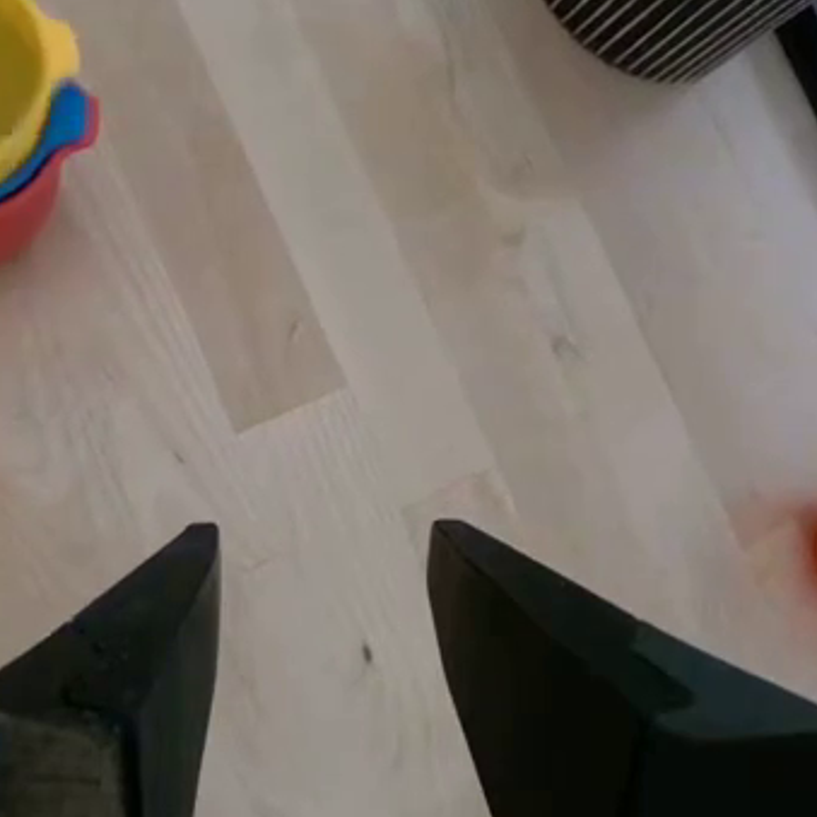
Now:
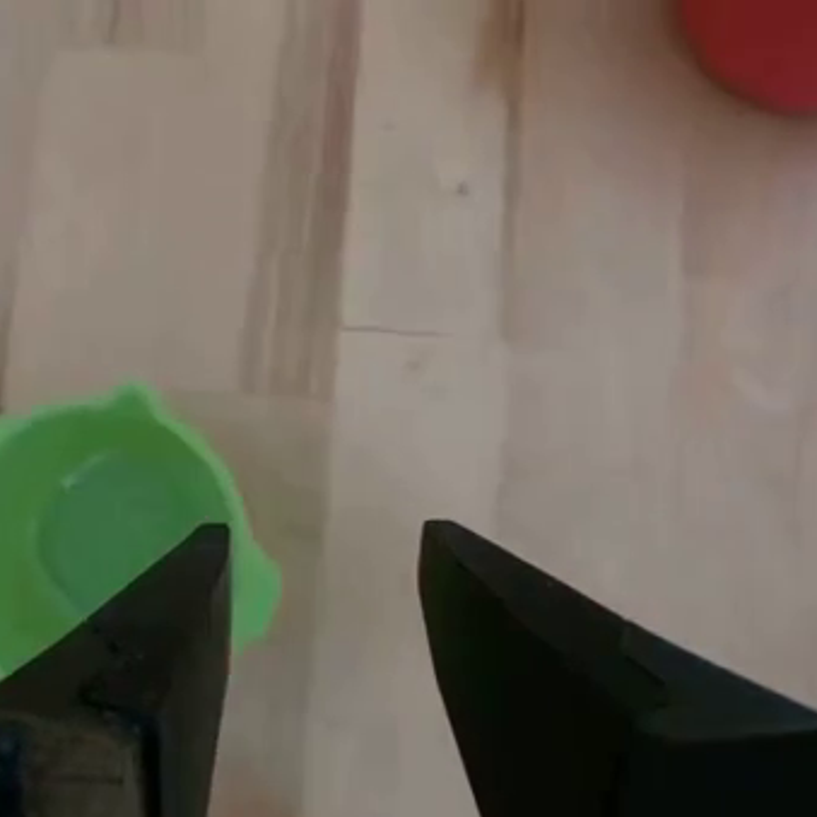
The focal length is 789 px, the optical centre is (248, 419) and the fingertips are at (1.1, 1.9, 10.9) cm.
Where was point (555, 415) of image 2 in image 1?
out of view
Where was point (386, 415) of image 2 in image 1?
out of view
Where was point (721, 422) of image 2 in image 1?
[21, 524]
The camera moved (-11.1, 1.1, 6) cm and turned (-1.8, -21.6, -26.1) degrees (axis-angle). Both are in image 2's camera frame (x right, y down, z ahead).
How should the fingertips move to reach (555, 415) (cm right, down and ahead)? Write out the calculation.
Same point in image 1: out of view, so can't triangulate
Estimated depth ≈ 21.4 cm
Right of the camera = (x − centre x) × depth ÷ focal length = (555 − 248) × 21.4 ÷ 789 = 8.3 cm
Down from the camera = (y − centre y) × depth ÷ focal length = (415 − 419) × 21.4 ÷ 789 = -0.1 cm
Offset = (right, down, depth) − fingertips = (8.3, -0.1, 21.4) − (1.1, 1.9, 10.9) = (7.2, -2.0, 10.5) cm
Would the fingertips close on that exact spot? no
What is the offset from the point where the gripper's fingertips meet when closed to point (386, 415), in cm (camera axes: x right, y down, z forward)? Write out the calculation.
Same point in image 1: out of view, so can't triangulate
Estimated depth ≈ 21.6 cm
Right of the camera = (x − centre x) × depth ÷ focal length = (386 − 248) × 21.6 ÷ 789 = 3.8 cm
Down from the camera = (y − centre y) × depth ÷ focal length = (415 − 419) × 21.6 ÷ 789 = -0.1 cm
Offset = (right, down, depth) − fingertips = (3.8, -0.1, 21.6) − (1.1, 1.9, 10.9) = (2.7, -2.0, 10.7) cm
Would the fingertips close on that exact spot? no
